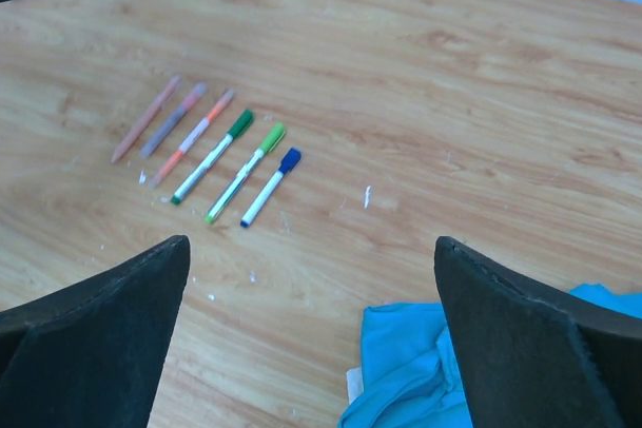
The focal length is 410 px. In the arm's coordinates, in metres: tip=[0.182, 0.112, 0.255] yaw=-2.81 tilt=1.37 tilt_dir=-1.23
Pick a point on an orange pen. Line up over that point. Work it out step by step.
Orange pen: pixel (229, 94)
Going straight down, the gripper lands at: (319, 347)
Error right in the picture ≈ -0.108 m
Error up in the picture ≈ 0.296 m
Picture right, in the arm's axes = (cos(yaw), sin(yaw)) = (cos(-2.81), sin(-2.81)) = (-0.946, -0.326)
Picture up, in the arm's axes = (-sin(yaw), cos(yaw)) = (0.326, -0.946)
Move = error right × picture right + error up × picture up = -0.108 × (-0.946, -0.326) + 0.296 × (0.326, -0.946) = (0.199, -0.245) m
Goal = tip + move = (0.182, 0.112) + (0.199, -0.245) = (0.381, -0.133) m
Length of the move = √(0.199² + (-0.245)²) = 0.316 m
Lined up before the move (within 0.02 m)? 0.316 ≥ 0.02, so no
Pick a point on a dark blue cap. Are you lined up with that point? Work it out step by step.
Dark blue cap: pixel (290, 159)
Going straight down, the gripper lands at: (319, 347)
Error right in the picture ≈ -0.030 m
Error up in the picture ≈ 0.193 m
Picture right, in the arm's axes = (cos(yaw), sin(yaw)) = (cos(-2.81), sin(-2.81)) = (-0.946, -0.326)
Picture up, in the arm's axes = (-sin(yaw), cos(yaw)) = (0.326, -0.946)
Move = error right × picture right + error up × picture up = -0.030 × (-0.946, -0.326) + 0.193 × (0.326, -0.946) = (0.091, -0.173) m
Goal = tip + move = (0.182, 0.112) + (0.091, -0.173) = (0.273, -0.061) m
Length of the move = √(0.091² + (-0.173)²) = 0.195 m
Lined up (within 0.02 m)? 0.195 ≥ 0.02, so no
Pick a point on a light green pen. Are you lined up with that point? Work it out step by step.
Light green pen: pixel (276, 135)
Going straight down, the gripper lands at: (319, 347)
Error right in the picture ≈ -0.046 m
Error up in the picture ≈ 0.228 m
Picture right, in the arm's axes = (cos(yaw), sin(yaw)) = (cos(-2.81), sin(-2.81)) = (-0.946, -0.326)
Picture up, in the arm's axes = (-sin(yaw), cos(yaw)) = (0.326, -0.946)
Move = error right × picture right + error up × picture up = -0.046 × (-0.946, -0.326) + 0.228 × (0.326, -0.946) = (0.118, -0.201) m
Goal = tip + move = (0.182, 0.112) + (0.118, -0.201) = (0.300, -0.089) m
Length of the move = √(0.118² + (-0.201)²) = 0.233 m
Lined up (within 0.02 m)? 0.233 ≥ 0.02, so no
